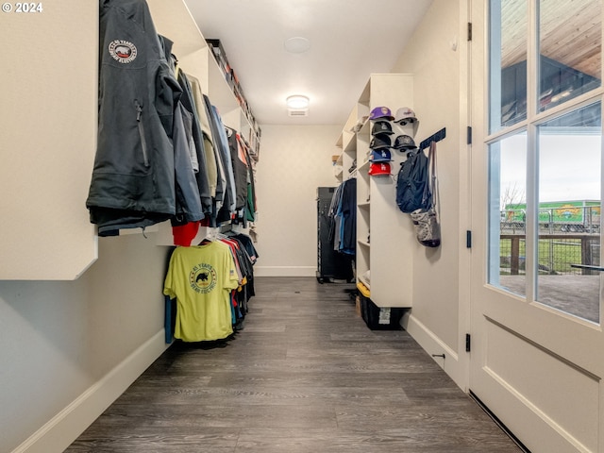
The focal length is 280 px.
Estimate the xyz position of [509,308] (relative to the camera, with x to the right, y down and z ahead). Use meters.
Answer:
(0.96, 0.38, 1.31)

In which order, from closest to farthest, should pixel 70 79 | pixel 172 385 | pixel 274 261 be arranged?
pixel 70 79 → pixel 172 385 → pixel 274 261

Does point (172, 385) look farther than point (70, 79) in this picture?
Yes

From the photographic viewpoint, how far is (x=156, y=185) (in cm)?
91

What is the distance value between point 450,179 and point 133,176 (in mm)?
1771

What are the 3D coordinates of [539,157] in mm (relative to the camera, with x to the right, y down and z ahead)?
(990, -289, 1177)

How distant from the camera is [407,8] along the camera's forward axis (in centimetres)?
216

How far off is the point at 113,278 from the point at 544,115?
2165 millimetres

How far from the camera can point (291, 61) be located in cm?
291

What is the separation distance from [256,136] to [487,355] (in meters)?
3.76

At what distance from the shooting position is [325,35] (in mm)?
2482

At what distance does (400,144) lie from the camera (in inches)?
91.0

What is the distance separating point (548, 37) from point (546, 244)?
84 cm

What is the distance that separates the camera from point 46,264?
34.5 inches

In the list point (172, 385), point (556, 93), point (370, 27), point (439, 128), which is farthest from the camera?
point (370, 27)

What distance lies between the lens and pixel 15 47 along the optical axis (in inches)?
33.8

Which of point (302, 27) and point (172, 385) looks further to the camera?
point (302, 27)

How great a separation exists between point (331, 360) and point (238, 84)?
3056 mm

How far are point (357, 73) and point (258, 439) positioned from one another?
3360 mm

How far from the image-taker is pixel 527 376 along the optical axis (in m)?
1.21

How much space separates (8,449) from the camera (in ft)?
3.31

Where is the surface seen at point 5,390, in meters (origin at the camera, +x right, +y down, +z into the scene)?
(-1.06, 0.58, 1.00)

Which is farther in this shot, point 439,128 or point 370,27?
point 370,27
